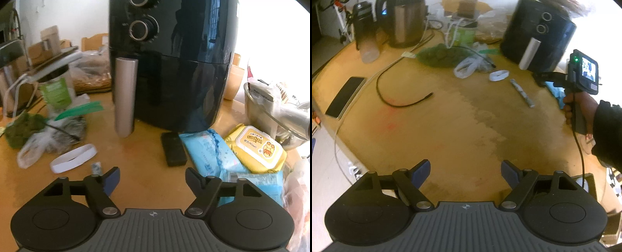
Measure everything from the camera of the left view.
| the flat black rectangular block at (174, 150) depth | 250 mm. |
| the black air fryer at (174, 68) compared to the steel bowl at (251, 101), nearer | The black air fryer. |
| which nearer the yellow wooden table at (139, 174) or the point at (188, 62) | The point at (188, 62). |
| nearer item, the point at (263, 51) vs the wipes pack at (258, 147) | The wipes pack at (258, 147). |
